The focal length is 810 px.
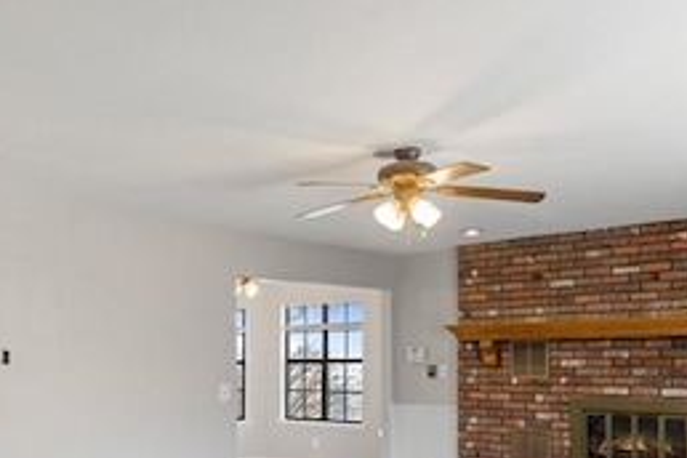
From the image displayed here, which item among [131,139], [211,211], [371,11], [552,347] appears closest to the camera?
[371,11]

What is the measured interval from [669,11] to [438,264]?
566 centimetres

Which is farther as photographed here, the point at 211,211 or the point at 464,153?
the point at 211,211

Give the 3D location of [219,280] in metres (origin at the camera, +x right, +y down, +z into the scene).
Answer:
(-0.97, 0.40, 6.25)

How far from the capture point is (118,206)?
5.34m

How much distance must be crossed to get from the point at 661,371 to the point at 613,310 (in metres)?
0.60

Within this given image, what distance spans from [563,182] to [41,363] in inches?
132

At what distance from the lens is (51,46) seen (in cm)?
269

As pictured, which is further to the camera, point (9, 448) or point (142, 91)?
point (9, 448)

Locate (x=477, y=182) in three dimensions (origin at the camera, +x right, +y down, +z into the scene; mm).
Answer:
(758, -249, 5183)

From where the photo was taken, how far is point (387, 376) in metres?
8.43

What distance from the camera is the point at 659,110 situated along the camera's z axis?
385 centimetres

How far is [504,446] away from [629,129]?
14.1ft

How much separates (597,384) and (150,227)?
4026mm

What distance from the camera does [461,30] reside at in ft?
9.28

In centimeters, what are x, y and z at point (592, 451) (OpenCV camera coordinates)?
(204, 189, 715)

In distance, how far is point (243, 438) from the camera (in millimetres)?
10642

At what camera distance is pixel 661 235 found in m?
7.08

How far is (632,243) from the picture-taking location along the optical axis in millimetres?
7201

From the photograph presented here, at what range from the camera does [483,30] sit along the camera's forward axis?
2839 mm

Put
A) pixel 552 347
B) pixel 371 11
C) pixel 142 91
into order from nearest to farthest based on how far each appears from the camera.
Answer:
1. pixel 371 11
2. pixel 142 91
3. pixel 552 347

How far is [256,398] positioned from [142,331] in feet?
17.8

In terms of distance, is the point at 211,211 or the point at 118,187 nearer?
the point at 118,187
